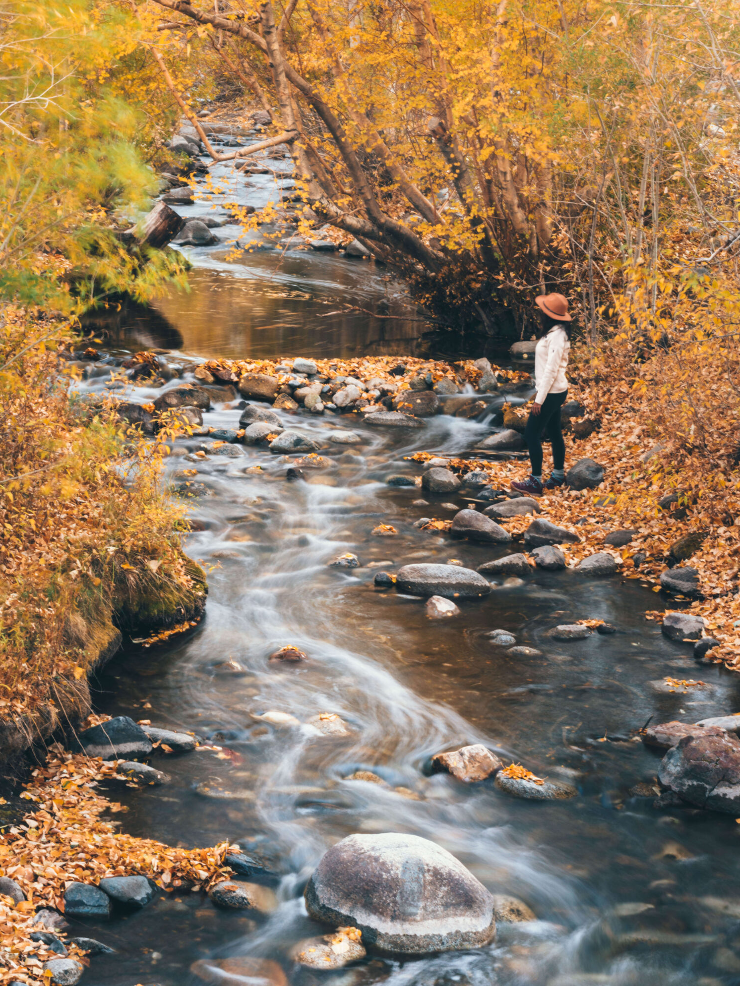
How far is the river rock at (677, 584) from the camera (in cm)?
791.4
